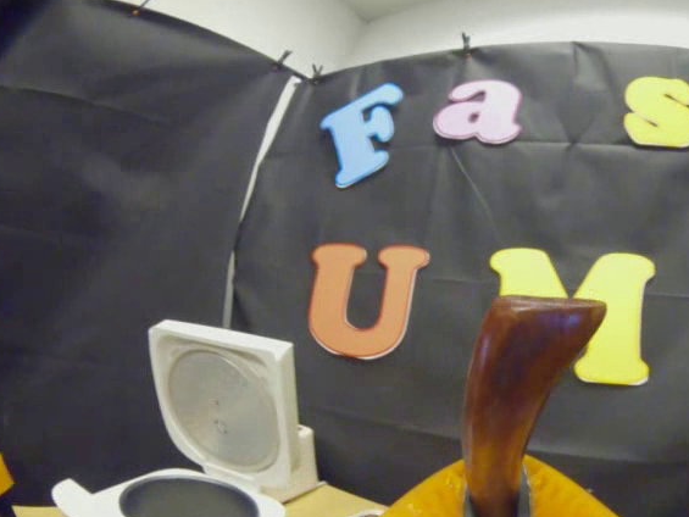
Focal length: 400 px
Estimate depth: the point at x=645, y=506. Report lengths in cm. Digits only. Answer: 44.2
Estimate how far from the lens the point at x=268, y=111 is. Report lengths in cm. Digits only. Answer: 128.8
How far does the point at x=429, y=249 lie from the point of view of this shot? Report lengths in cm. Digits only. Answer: 89.4
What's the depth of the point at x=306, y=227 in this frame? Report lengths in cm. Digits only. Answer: 111.6
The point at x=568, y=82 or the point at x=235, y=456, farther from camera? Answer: point at x=568, y=82
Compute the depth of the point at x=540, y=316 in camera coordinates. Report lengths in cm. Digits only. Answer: 8.1
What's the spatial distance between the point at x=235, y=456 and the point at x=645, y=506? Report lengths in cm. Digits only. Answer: 76.4
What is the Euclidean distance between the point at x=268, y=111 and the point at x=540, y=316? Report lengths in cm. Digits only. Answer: 139.1
